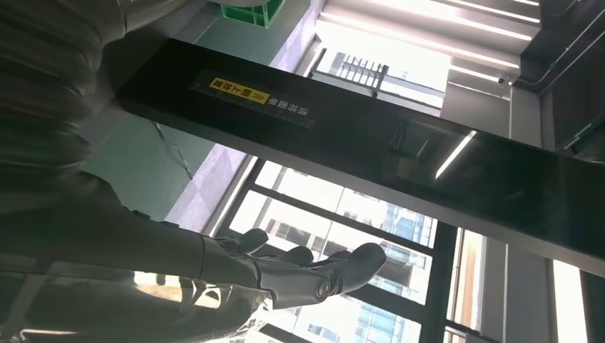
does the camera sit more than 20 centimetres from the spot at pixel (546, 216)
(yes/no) yes
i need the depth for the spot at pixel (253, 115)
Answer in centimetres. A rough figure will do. Approximately 45 centimetres.
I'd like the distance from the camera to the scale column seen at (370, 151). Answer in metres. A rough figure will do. The depth is 0.42 metres.
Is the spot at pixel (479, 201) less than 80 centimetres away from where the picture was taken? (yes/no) yes
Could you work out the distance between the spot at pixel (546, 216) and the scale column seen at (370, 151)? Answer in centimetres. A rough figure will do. approx 23 centimetres
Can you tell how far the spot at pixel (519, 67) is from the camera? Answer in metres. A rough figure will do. About 3.36 metres.
